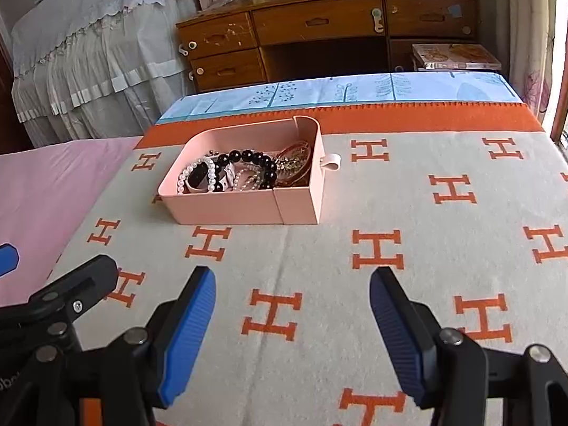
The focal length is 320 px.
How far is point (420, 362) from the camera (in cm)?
6.7
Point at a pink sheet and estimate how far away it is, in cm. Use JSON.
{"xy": [28, 199], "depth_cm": 77.0}
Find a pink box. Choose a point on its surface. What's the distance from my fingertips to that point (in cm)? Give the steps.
Where the fingertips would meet: at (294, 277), depth: about 12.9 cm
Pink box: at (284, 204), depth: about 30.9 cm
Ahead = object depth - fingertip depth = 30.9 - 12.9 = 18.0 cm
Right of the fingertips: about -0.9 cm
Down from the fingertips: about -2.2 cm
Total distance = sqrt(ahead^2 + right^2 + down^2) = sqrt(18.0^2 + (-0.9)^2 + (-2.2)^2) = 18.2 cm
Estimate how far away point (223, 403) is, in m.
0.204
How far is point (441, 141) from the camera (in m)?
0.375
